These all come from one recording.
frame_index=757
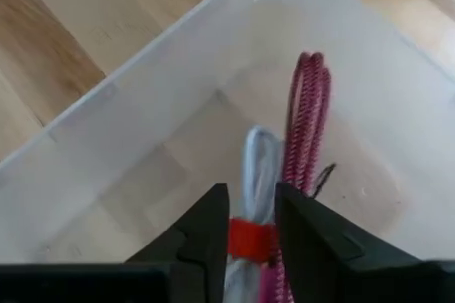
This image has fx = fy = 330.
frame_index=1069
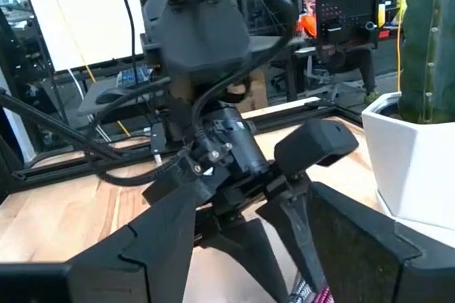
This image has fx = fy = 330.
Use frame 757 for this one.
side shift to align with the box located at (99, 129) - Left by 7.9cm
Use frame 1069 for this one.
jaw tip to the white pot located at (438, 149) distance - 26.7cm
